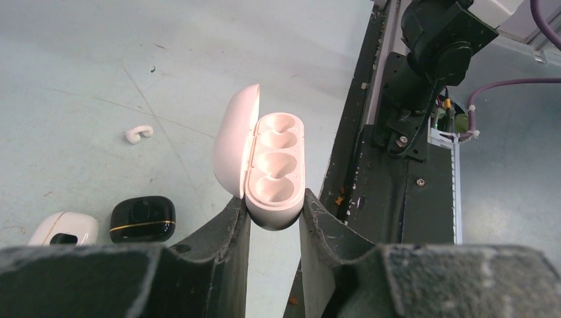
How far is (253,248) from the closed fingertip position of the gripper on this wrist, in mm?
139

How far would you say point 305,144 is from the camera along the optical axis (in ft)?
1.129

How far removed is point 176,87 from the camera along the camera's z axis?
0.358 metres

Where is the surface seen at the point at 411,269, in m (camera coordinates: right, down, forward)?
(0.015, 0.013, 0.034)

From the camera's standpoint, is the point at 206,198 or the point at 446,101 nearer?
the point at 206,198

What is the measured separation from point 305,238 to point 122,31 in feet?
1.385

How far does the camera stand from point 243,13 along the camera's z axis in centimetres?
46.5

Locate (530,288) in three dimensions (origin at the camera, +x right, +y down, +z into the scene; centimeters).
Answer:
(2.8, 1.4, 3.1)

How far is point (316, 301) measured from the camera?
88 millimetres

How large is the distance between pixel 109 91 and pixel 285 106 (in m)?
0.214

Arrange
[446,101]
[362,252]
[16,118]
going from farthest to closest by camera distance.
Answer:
[446,101]
[16,118]
[362,252]

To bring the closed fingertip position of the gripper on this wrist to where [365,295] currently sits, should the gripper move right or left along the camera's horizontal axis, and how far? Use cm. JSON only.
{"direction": "right", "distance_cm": 1.7}

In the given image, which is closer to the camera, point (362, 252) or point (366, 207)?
point (362, 252)

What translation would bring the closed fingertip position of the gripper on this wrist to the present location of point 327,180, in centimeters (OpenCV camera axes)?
(5.4, 0.6, 18.0)

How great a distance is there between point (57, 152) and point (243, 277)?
285mm

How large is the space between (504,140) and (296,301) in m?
0.376

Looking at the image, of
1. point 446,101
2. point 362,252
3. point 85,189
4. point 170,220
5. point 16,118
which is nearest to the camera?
point 362,252

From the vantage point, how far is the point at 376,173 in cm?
33.5

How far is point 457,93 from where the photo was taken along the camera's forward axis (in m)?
0.444

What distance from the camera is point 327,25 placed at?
487mm

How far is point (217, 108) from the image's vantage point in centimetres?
35.0

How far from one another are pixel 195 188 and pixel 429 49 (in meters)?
0.282

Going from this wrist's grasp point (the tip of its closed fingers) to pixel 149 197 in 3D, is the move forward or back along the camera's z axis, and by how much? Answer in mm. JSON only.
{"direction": "forward", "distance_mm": 112}

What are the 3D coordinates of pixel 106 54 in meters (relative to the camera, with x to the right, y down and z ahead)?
(-0.230, -0.137, 0.369)

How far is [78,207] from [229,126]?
0.232m

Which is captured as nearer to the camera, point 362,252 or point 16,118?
point 362,252

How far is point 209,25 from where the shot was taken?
1.424ft
